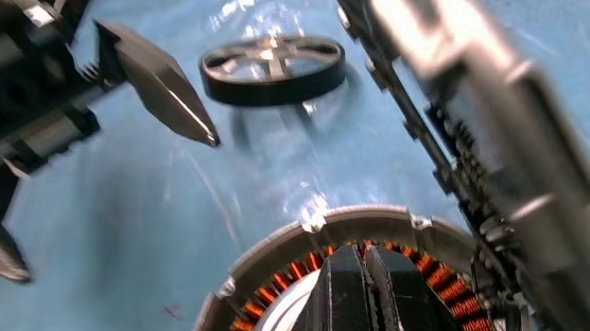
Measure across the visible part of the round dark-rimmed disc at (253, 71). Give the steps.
Actual span ≈ 7.8 cm
Endpoints: (202, 74), (344, 67)
Span in the image = √((344 − 202)² + (74 − 67)²) = 142 px
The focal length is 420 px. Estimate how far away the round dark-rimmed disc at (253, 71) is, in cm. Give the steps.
Distance = focal length × actual span ÷ span in the image = 420 × 7.8 ÷ 142 = 23.1 cm
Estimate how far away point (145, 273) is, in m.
0.198
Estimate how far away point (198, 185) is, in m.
0.230
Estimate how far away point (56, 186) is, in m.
0.284
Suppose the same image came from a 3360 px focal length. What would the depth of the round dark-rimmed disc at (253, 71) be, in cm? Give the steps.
Distance = focal length × actual span ÷ span in the image = 3360 × 7.8 ÷ 142 = 184.6 cm
